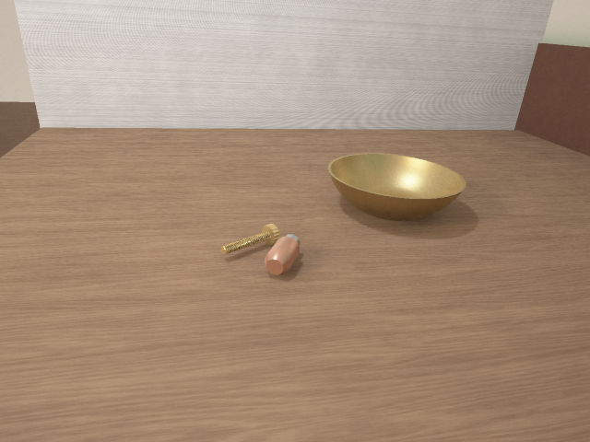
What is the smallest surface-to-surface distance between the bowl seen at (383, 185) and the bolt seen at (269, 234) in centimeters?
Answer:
8.9 centimetres
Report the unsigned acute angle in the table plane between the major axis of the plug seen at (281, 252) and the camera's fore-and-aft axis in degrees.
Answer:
16°
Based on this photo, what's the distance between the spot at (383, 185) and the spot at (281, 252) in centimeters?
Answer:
23.2 centimetres
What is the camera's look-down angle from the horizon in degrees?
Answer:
26°
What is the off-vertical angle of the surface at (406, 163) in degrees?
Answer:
26°
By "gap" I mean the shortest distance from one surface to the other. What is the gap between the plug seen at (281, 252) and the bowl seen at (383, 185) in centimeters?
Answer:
8.5 centimetres
